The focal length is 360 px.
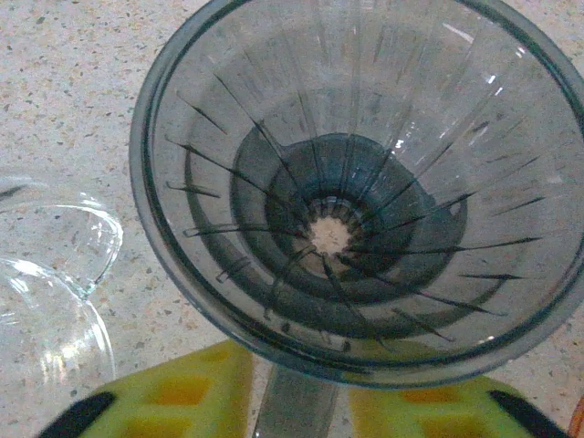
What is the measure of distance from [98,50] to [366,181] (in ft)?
0.520

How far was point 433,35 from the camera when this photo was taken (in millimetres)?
92

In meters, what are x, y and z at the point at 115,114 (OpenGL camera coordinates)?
(-0.087, 0.053, -0.174)

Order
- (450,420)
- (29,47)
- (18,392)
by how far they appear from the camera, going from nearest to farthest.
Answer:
(450,420), (18,392), (29,47)

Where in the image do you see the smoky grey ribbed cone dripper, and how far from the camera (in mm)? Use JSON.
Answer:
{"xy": [356, 182], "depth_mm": 149}

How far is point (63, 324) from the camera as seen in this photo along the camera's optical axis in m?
0.140

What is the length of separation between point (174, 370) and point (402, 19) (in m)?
0.099

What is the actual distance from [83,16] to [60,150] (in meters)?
0.085

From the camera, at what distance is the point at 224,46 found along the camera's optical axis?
97 mm

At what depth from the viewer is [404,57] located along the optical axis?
9.6cm

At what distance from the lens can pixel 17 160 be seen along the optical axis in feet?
0.538

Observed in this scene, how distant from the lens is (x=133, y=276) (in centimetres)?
14.7

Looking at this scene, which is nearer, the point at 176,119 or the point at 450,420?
the point at 450,420

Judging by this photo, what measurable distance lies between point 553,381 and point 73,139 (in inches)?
9.17

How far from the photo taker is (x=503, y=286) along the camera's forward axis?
3.44 inches

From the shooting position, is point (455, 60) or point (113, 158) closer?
point (455, 60)

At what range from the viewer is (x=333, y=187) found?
15.3 cm

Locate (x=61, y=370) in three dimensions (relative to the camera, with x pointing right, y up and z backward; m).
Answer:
(-0.088, -0.056, -0.134)
